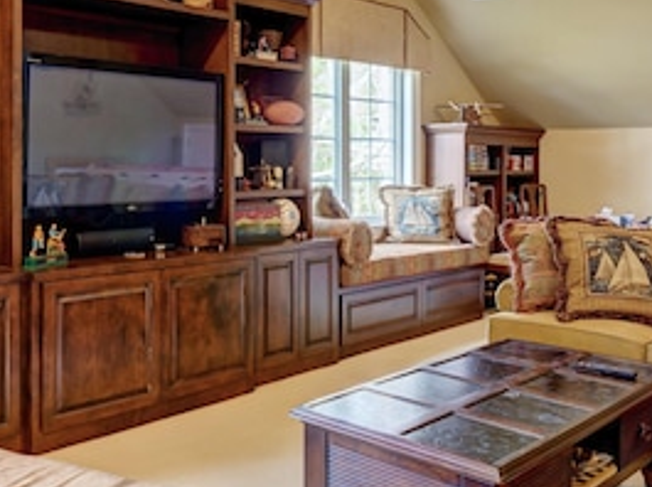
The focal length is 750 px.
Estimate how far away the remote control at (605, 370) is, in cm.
267.2
